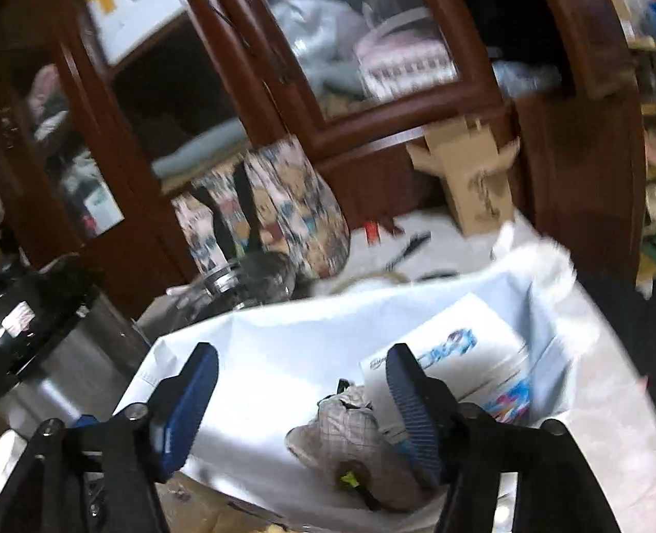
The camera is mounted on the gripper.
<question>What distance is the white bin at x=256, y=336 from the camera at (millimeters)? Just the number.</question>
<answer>291</answer>
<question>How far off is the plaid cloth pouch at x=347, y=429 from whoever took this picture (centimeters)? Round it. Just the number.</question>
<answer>18</answer>
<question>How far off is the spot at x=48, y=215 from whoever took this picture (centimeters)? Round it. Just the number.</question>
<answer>70</answer>
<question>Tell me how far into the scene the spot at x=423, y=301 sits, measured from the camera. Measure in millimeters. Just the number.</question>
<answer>226</answer>
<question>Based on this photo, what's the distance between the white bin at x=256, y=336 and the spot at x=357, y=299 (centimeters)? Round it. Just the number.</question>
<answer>11</answer>
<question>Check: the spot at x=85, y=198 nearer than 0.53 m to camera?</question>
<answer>No</answer>
